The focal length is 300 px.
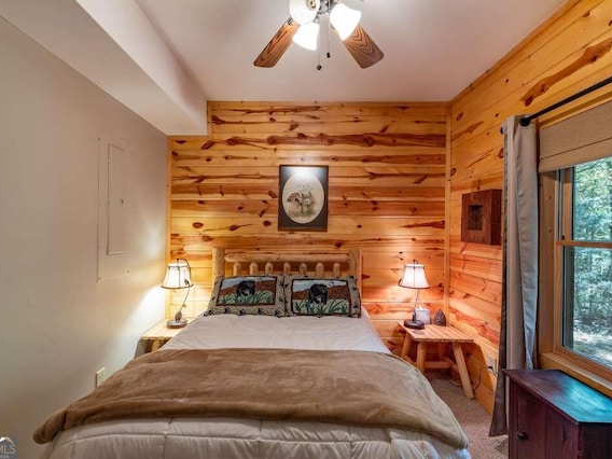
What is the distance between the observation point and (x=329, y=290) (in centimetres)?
264

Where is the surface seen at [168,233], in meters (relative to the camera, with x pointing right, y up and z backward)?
(-1.43, -0.04, -3.07)

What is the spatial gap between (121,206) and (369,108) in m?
2.46

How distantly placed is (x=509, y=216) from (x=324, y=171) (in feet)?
5.40

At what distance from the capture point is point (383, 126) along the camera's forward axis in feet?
10.2

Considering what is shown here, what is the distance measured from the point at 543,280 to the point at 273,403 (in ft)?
5.72

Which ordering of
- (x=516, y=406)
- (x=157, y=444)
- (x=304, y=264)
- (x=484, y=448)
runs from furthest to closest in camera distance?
(x=304, y=264) > (x=484, y=448) > (x=516, y=406) > (x=157, y=444)

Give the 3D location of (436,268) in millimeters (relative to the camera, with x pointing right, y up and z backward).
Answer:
(1318, -397, -3114)

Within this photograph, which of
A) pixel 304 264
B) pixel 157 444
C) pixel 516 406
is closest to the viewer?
pixel 157 444

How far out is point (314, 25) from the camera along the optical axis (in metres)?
1.54

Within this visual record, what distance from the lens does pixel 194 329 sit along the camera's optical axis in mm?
2148

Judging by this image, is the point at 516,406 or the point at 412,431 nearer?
the point at 412,431

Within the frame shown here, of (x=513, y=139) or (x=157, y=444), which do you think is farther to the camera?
(x=513, y=139)

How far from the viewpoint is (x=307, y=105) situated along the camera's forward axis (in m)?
3.07

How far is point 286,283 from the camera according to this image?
2.73 meters

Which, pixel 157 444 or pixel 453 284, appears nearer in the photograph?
pixel 157 444

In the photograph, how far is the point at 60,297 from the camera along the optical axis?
1.70 meters

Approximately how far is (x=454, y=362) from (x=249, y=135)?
2.96m

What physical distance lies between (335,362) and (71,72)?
2266 mm

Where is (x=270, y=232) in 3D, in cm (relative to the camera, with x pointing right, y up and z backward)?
(-37, -3, -310)

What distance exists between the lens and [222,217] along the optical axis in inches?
122

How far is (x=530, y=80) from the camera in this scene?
6.67 ft

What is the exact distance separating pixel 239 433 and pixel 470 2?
242 cm
